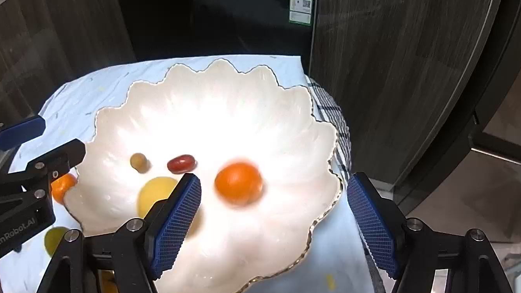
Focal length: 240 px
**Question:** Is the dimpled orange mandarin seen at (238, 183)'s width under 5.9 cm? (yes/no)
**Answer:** Yes.

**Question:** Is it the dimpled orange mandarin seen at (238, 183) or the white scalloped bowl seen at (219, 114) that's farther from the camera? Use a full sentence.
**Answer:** Of the dimpled orange mandarin seen at (238, 183) and the white scalloped bowl seen at (219, 114), the one sitting further away is the white scalloped bowl.

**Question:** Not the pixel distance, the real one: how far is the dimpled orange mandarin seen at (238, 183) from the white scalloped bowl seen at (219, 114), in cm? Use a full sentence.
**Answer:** The actual distance between the dimpled orange mandarin seen at (238, 183) and the white scalloped bowl seen at (219, 114) is close to 12 cm.

